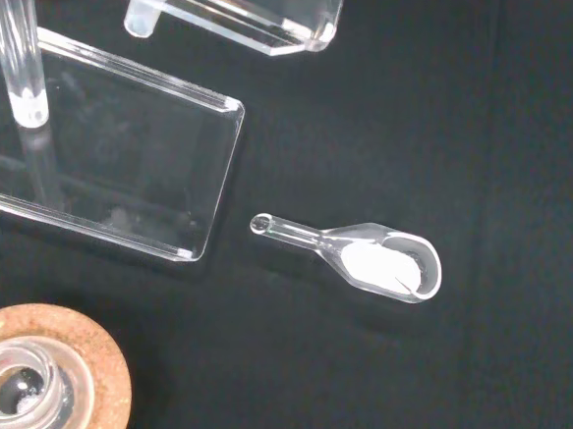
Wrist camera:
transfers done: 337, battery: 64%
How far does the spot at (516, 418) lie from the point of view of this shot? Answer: Roughly 327 millimeters.
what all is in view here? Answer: Glass scoop with white powder, tube, clear trays, round vessel on cork ring
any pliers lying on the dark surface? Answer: No, no pliers in view.
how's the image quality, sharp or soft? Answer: A bit soft, with bright glare on the clear parts
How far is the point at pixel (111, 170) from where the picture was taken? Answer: Roughly 301 millimeters.
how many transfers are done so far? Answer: 337 transfers are done so far.
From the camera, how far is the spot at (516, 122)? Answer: Roughly 394 millimeters.
